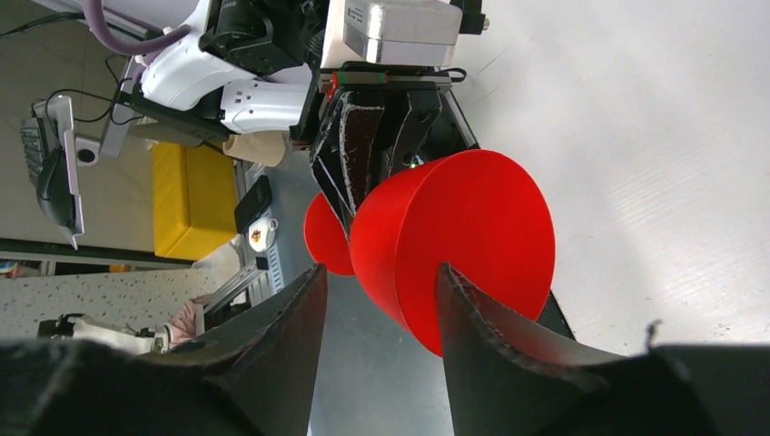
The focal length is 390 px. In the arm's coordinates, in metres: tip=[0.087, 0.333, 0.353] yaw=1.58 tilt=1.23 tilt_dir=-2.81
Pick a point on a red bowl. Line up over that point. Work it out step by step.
Red bowl: pixel (456, 213)
Where the gripper would land: (387, 268)
Offset right in the picture ≈ 0.017 m
Offset up in the picture ≈ 0.024 m
Picture right, in the arm's axes = (cos(yaw), sin(yaw)) = (cos(1.58), sin(1.58)) = (-0.009, 1.000)
Picture up, in the arm's axes = (-sin(yaw), cos(yaw)) = (-1.000, -0.009)
Move = offset right * picture right + offset up * picture up = 0.017 * (-0.009, 1.000) + 0.024 * (-1.000, -0.009) = (-0.024, 0.017) m
Goal = tip + move = (0.087, 0.333) + (-0.024, 0.017) = (0.063, 0.350) m
Length of the move = sqrt((-0.024)^2 + 0.017^2) = 0.029 m
Lined up already (within 0.02 m)? 0.029 >= 0.02, so no
